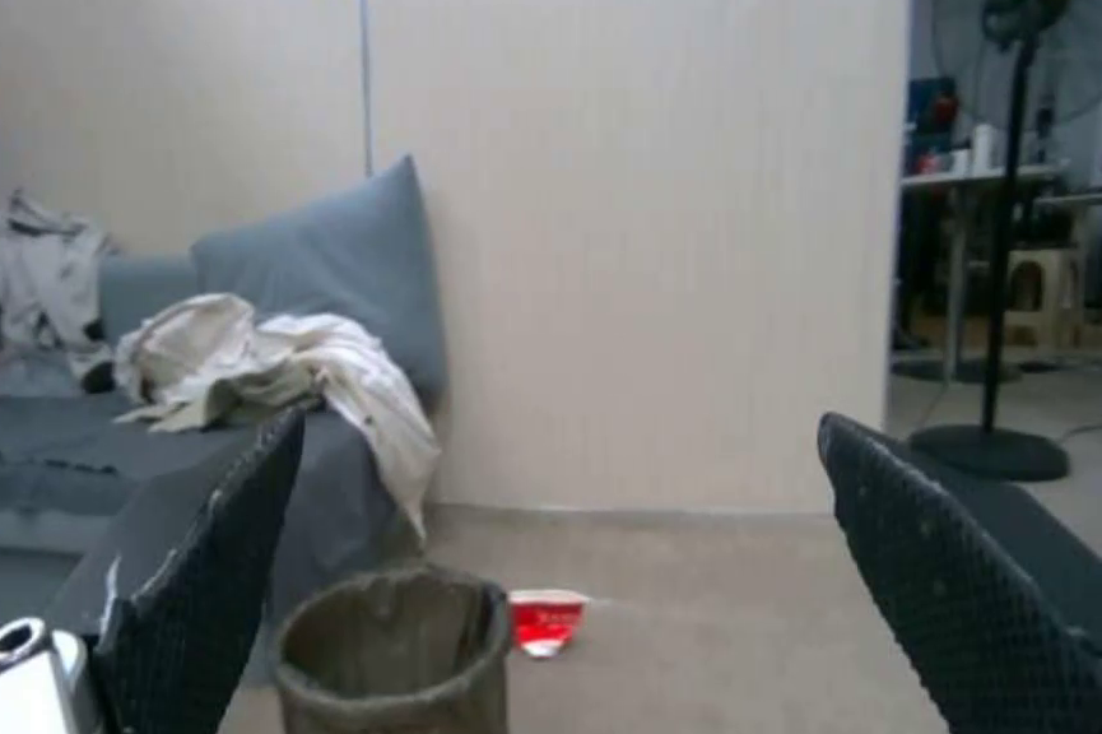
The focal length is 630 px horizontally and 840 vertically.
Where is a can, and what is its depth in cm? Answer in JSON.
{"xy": [395, 706], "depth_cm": 53.1}
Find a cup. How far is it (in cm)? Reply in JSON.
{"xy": [547, 621], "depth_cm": 109.9}
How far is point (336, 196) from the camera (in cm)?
154.6
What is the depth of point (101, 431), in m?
1.265
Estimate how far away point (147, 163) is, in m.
1.775
